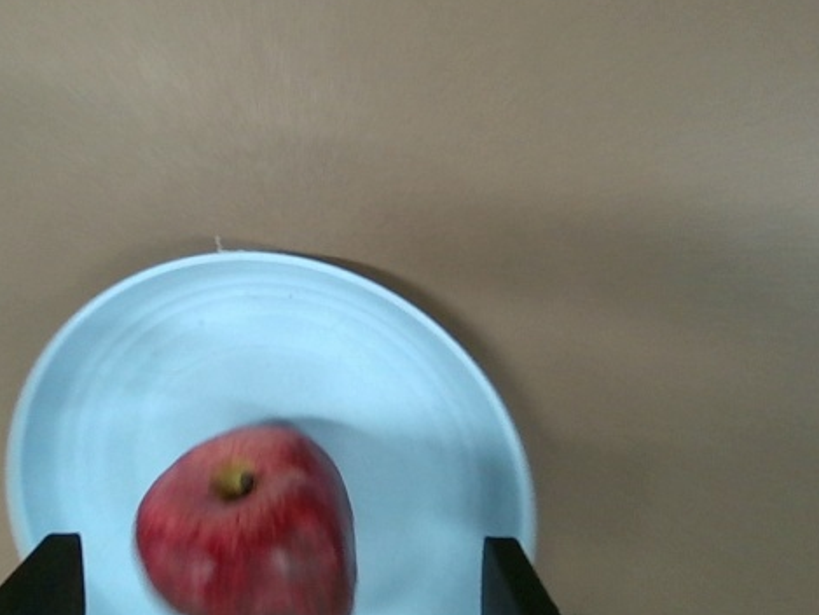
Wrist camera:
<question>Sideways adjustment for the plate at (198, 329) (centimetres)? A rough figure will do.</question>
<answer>Close to 4 centimetres to the left.</answer>
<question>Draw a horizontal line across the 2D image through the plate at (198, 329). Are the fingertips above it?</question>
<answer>No.</answer>
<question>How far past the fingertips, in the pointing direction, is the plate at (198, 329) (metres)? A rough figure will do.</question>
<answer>That'd be 0.10 metres.</answer>
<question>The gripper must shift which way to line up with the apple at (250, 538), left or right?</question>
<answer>My answer: left.</answer>
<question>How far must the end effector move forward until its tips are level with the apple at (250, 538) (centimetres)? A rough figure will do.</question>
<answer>The apple at (250, 538): 4 centimetres.</answer>
